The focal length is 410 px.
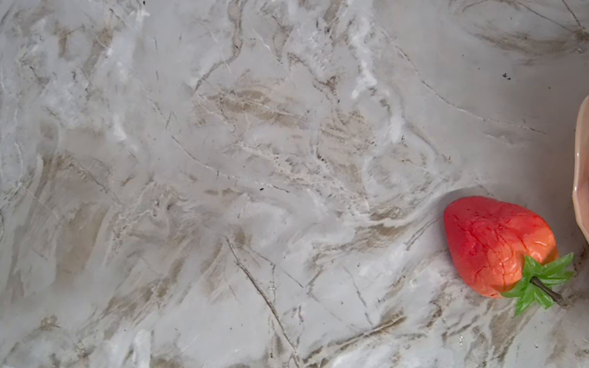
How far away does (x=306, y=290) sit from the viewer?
11.21 inches

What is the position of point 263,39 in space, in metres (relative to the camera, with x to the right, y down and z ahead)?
(-0.028, -0.106, 0.359)

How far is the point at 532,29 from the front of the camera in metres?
0.380

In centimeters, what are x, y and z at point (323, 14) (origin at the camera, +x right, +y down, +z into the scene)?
(2.1, -12.5, 37.1)

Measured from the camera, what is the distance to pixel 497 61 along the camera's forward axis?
1.201ft

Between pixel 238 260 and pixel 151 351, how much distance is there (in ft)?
0.279

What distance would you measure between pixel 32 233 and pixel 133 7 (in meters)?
0.193

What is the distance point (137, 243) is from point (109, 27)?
176 millimetres

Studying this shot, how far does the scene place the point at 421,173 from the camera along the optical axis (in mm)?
325

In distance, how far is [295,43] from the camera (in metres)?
0.359

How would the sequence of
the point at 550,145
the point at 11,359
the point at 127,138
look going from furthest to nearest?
the point at 550,145
the point at 127,138
the point at 11,359

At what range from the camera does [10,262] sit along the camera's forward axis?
0.275 metres

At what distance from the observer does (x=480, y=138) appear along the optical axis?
0.340 meters

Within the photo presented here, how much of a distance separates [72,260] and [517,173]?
1.096 feet

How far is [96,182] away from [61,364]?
0.413 ft

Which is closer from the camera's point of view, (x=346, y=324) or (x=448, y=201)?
(x=346, y=324)

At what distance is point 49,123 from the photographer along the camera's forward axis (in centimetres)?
31.8

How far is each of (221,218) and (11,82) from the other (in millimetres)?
202

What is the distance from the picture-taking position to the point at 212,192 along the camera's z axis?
306 millimetres

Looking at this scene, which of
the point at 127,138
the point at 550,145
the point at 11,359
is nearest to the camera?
the point at 11,359

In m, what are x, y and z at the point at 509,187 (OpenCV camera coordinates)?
(0.157, 0.006, 0.326)

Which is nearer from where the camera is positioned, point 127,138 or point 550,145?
point 127,138
